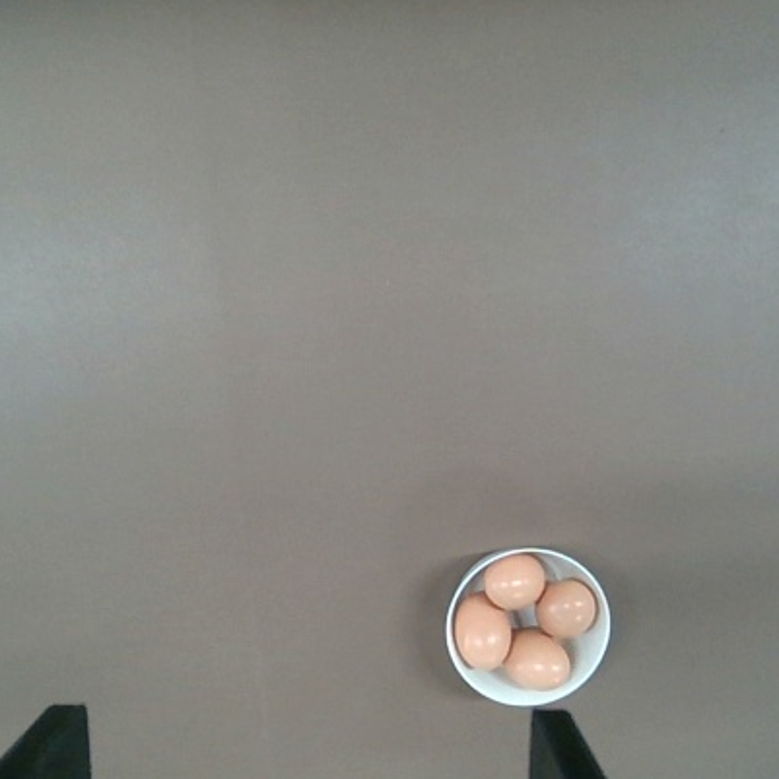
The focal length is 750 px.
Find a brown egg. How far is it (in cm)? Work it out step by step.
Location: (480, 628)
Edge pixels: (473, 667), (489, 603)
Apparent span = √((489 - 473)² + (667 - 603)²) = 66 px
Real span ≈ 4.6 cm
Distance from the camera = focal length × real span / apparent span = 750 × 4.6 / 66 = 52.3 cm
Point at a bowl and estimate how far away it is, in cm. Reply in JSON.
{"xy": [587, 647], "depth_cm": 53.7}
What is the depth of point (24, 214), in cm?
53.6
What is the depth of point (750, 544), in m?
0.58
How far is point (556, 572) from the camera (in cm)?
55.3
